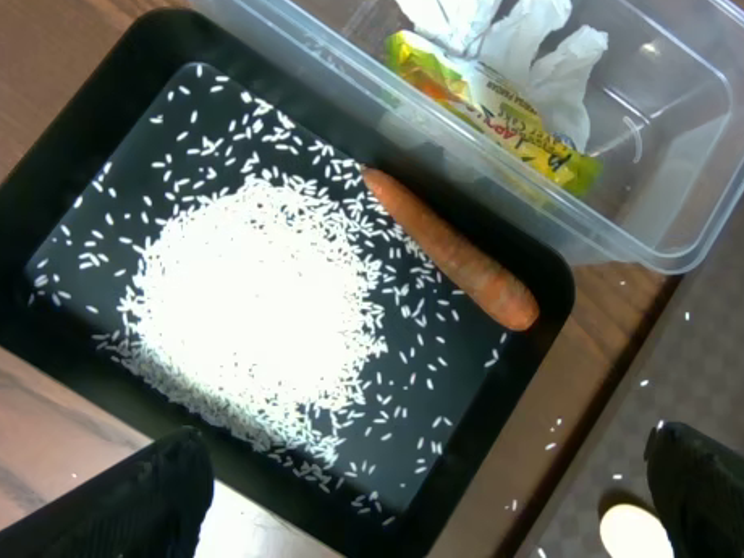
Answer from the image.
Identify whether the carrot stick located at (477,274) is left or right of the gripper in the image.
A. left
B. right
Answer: B
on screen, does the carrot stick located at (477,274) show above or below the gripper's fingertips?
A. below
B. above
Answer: B
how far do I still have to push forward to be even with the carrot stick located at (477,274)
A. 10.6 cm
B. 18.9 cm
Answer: B
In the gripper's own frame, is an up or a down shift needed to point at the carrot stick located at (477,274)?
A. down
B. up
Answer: A
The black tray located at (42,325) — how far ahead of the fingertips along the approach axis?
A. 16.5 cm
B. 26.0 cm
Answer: A
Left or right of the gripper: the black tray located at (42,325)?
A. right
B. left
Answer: B
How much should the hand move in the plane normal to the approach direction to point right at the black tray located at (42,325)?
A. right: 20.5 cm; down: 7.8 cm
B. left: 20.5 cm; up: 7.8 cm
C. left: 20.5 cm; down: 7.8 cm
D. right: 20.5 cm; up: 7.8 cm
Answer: C
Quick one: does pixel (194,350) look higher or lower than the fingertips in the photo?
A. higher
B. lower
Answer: A
